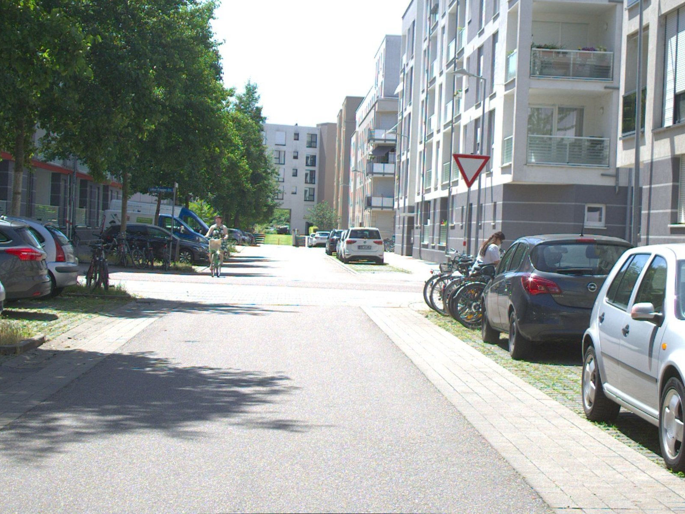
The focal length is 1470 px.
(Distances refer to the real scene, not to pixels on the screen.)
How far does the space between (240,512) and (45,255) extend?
1524cm

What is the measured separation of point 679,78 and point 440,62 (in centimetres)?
5128

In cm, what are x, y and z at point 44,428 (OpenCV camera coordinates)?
(-216, 123, 1061)

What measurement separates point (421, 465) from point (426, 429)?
1683mm

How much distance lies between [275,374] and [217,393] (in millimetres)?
1940

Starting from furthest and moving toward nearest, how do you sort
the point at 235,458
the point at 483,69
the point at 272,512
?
1. the point at 483,69
2. the point at 235,458
3. the point at 272,512

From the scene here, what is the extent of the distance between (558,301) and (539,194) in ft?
106

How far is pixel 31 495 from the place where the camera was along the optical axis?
26.2 ft

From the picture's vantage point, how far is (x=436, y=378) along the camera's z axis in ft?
48.2

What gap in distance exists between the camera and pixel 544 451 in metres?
10.0

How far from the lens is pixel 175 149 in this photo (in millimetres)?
50297

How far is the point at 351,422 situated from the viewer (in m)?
11.4

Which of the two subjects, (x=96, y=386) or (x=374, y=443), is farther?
(x=96, y=386)

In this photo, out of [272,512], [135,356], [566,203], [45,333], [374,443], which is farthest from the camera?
[566,203]

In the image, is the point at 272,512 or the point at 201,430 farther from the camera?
the point at 201,430

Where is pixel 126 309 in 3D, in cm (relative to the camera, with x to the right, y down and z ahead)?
(-373, 90, 2520)

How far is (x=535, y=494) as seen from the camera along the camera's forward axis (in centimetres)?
832

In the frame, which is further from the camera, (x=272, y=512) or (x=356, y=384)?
(x=356, y=384)

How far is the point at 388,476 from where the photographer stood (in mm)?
8934

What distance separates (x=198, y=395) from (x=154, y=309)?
40.7 feet

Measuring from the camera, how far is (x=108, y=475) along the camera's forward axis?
28.4 ft

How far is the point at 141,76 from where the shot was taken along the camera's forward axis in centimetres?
2941

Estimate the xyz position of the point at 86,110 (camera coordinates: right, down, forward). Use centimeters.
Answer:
(-521, -296, 2978)
